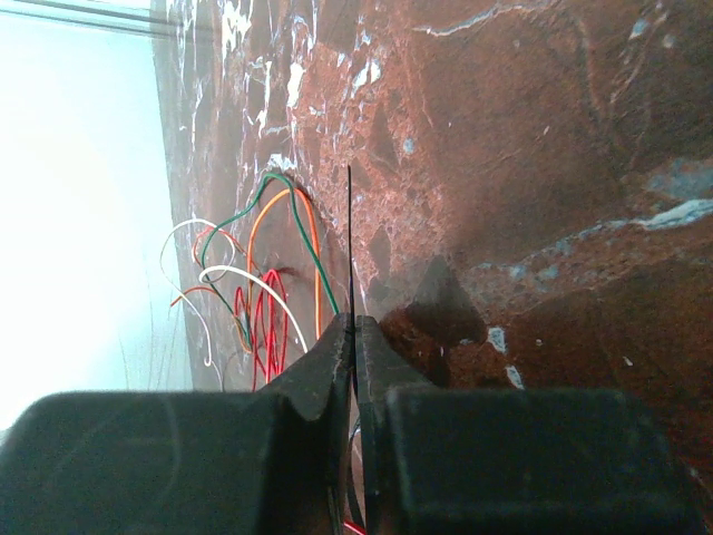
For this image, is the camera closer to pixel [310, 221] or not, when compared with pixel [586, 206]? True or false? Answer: false
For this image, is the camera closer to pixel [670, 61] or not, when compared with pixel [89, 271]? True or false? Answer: true
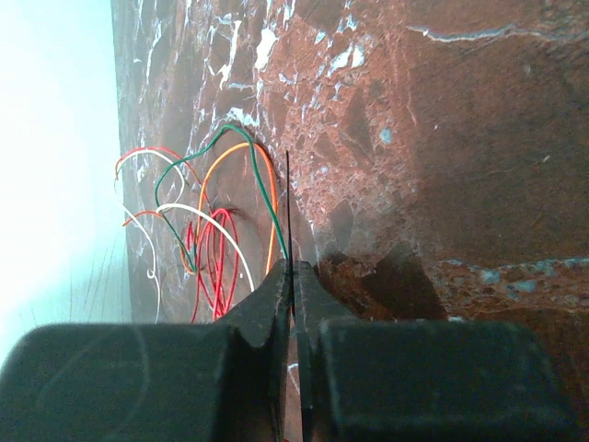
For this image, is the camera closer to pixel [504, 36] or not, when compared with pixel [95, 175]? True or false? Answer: true
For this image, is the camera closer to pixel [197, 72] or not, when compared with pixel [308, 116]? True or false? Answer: false
